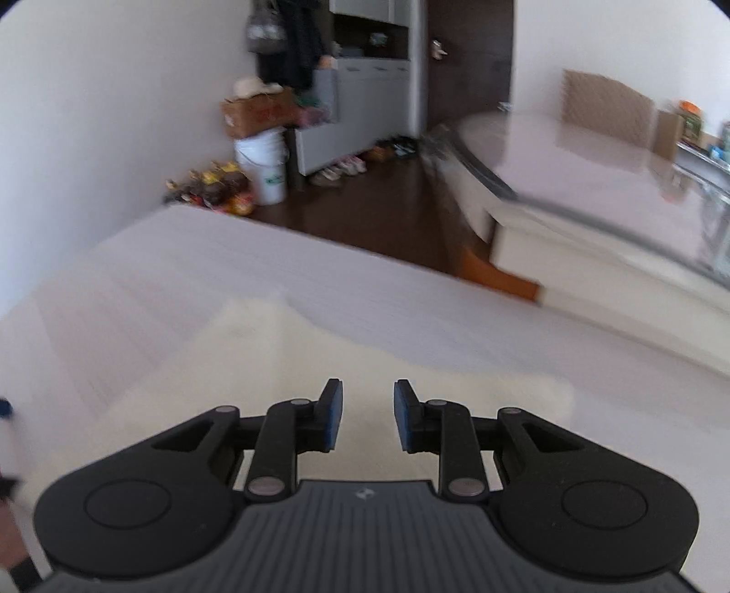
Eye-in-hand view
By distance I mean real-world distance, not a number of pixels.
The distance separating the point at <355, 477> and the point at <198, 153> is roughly 2.037 m.
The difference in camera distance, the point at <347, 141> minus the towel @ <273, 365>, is 2.078 m.
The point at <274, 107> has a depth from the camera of 1.695 m.
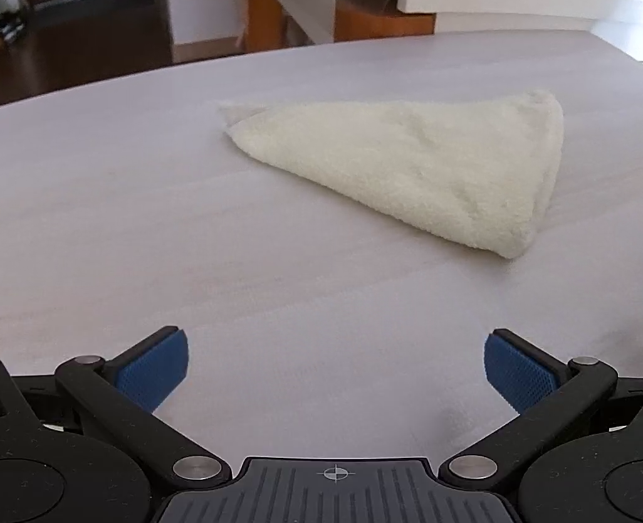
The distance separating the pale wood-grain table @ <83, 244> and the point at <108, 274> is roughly 0.030 m.
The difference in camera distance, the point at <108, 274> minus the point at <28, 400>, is 0.127 m.
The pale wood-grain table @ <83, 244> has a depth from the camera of 0.222 m.
